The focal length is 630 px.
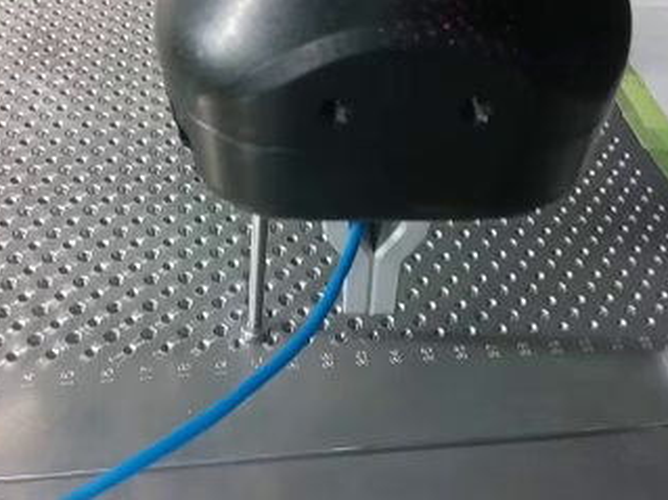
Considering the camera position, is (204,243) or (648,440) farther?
(204,243)

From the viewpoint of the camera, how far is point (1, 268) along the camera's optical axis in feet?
1.231

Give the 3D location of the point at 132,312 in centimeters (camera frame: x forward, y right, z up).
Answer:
(36.6, -11.6, -3.6)

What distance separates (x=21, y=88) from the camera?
491 millimetres

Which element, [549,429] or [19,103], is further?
[19,103]

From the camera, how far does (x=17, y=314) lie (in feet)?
1.166

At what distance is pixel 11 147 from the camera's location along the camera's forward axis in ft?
1.465

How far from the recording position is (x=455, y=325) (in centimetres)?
38.7

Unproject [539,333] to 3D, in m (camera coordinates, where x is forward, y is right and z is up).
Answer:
(0.391, 0.125, -0.051)

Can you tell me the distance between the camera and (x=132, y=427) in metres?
0.319

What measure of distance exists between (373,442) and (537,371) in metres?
0.111

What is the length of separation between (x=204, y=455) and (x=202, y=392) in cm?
3.5

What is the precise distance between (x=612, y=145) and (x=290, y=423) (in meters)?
0.368

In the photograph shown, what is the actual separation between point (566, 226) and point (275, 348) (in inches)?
9.21

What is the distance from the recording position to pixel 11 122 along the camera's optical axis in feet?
1.520

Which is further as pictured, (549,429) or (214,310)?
(214,310)

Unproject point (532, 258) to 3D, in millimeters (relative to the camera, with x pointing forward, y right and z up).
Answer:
(434, 135, -6)

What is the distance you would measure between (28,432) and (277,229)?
0.193 m

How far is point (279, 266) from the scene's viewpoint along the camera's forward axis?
1.320 ft

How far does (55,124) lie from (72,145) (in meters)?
0.030

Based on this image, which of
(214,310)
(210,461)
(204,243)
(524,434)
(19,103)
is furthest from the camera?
(19,103)

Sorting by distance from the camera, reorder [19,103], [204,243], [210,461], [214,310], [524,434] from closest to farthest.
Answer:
[210,461]
[524,434]
[214,310]
[204,243]
[19,103]

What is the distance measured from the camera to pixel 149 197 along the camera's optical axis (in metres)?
0.430
